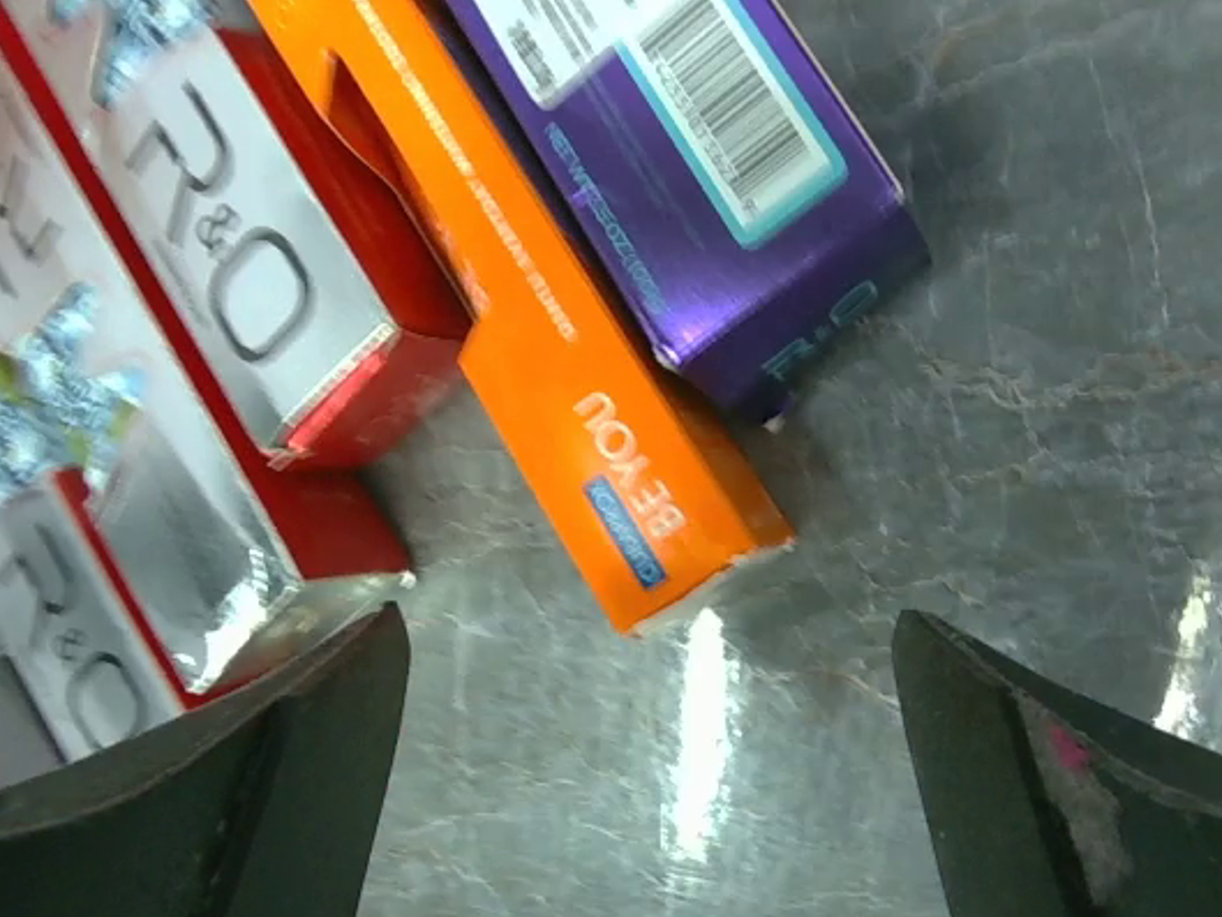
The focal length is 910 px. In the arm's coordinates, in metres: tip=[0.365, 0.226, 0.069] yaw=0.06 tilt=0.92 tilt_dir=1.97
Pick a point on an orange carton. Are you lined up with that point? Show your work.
Orange carton: at (643, 483)
Spot straight below the gripper: (746, 601)
Offset right in the picture ≈ -0.006 m
Offset up in the picture ≈ 0.025 m
Picture right, in the arm's axes = (cos(yaw), sin(yaw)) = (cos(0.06), sin(0.06)) = (0.998, 0.060)
Picture up, in the arm's axes = (-sin(yaw), cos(yaw)) = (-0.060, 0.998)
Move = offset right * picture right + offset up * picture up = -0.006 * (0.998, 0.060) + 0.025 * (-0.060, 0.998) = (-0.007, 0.025) m
Goal = tip + move = (0.365, 0.226) + (-0.007, 0.025) = (0.358, 0.251) m
Distance to move = sqrt((-0.007)^2 + 0.025^2) = 0.026 m
Lined up (within 0.02 m)? 0.026 >= 0.02, so no
